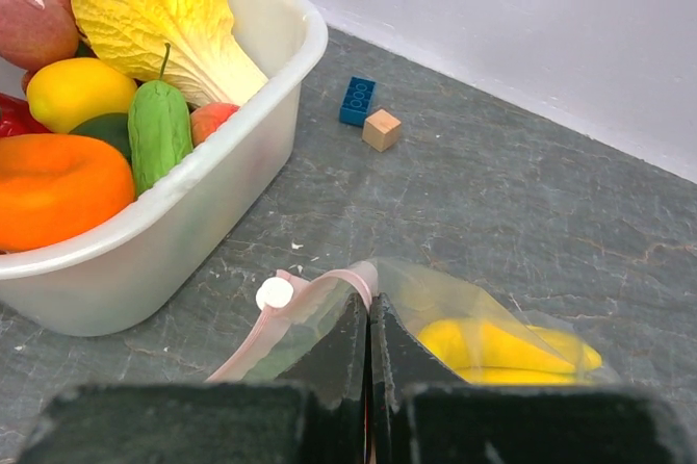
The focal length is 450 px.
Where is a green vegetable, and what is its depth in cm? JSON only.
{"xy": [160, 134], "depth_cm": 31.9}
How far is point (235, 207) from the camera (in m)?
0.390
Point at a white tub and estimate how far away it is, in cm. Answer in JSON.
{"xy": [93, 283], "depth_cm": 27.6}
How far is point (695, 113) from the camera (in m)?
0.536
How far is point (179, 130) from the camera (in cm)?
33.0
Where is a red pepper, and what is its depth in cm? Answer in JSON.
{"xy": [17, 124], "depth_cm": 35.4}
